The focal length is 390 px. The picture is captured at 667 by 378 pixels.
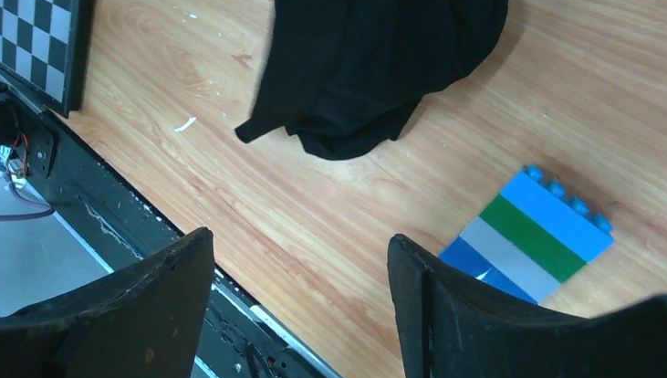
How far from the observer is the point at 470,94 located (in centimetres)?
27.8

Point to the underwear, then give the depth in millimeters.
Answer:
[380,56], 214 millimeters

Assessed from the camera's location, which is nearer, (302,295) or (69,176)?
(302,295)

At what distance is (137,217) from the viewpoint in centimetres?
46.5

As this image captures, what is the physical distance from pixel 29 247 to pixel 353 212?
566mm

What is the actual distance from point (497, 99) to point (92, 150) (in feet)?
1.56

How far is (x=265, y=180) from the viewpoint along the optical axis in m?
0.37

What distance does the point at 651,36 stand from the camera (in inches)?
9.11

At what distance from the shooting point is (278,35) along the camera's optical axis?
199 millimetres

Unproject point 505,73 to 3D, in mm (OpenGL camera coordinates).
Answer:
(115, 77, -266)

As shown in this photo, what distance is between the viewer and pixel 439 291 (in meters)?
0.09

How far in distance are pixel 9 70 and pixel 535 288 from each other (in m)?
0.65

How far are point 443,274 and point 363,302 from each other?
258mm

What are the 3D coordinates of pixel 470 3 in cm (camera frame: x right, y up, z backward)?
(8.3, 11.3, -24.2)

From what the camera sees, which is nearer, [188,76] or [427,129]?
[427,129]

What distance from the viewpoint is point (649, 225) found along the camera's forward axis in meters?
0.25

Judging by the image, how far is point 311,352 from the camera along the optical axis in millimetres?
382

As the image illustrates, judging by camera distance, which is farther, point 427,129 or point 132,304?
point 427,129
